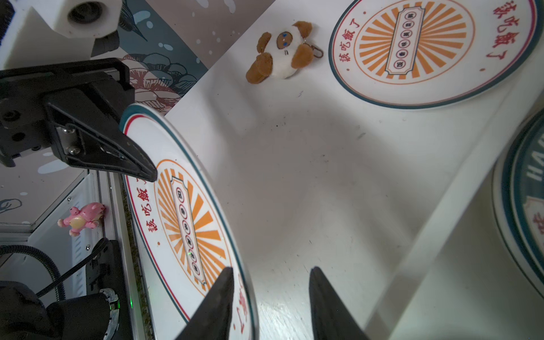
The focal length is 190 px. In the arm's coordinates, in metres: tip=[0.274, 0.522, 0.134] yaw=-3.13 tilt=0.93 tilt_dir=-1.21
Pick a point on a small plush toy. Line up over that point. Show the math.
Small plush toy: pixel (286, 52)
Going straight down, the gripper lands at: (316, 261)
Offset right in the picture ≈ -0.009 m
Offset up in the picture ≈ 0.232 m
Picture right, in the arm's axes = (cos(yaw), sin(yaw)) = (cos(-3.13), sin(-3.13)) = (-1.000, -0.012)
Picture up, in the arm's axes = (-sin(yaw), cos(yaw)) = (0.012, -1.000)
Move = offset right · picture right + offset up · picture up = -0.009 · (-1.000, -0.012) + 0.232 · (0.012, -1.000) = (0.012, -0.232) m
Goal = tip + move = (0.274, 0.522) + (0.012, -0.232) = (0.286, 0.290) m
Distance to move = √(0.012² + (-0.232)²) = 0.232 m
Lined up before moving (within 0.02 m)? 0.232 ≥ 0.02, so no
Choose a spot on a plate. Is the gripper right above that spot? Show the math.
Plate: pixel (416, 54)
Going straight down, the gripper lands at: (316, 261)
Offset right in the picture ≈ 0.129 m
Offset up in the picture ≈ 0.194 m
Picture right, in the arm's axes = (cos(yaw), sin(yaw)) = (cos(-3.13), sin(-3.13)) = (-1.000, -0.012)
Picture up, in the arm's axes = (-sin(yaw), cos(yaw)) = (0.012, -1.000)
Move = offset right · picture right + offset up · picture up = 0.129 · (-1.000, -0.012) + 0.194 · (0.012, -1.000) = (-0.127, -0.196) m
Goal = tip + move = (0.274, 0.522) + (-0.127, -0.196) = (0.147, 0.326) m
Distance to move = √((-0.127)² + (-0.196)²) = 0.234 m
Lined up (within 0.02 m)? 0.234 ≥ 0.02, so no
